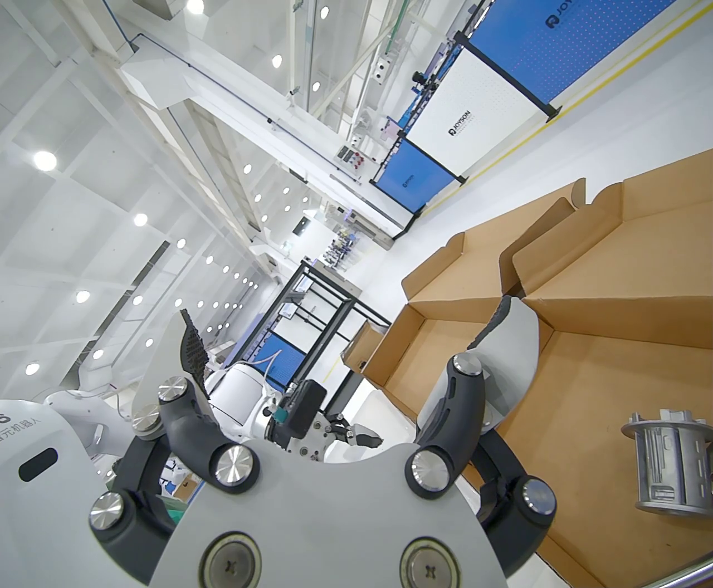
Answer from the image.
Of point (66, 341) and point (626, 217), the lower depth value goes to point (626, 217).
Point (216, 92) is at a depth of eight feet.
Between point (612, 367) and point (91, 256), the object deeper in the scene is point (91, 256).
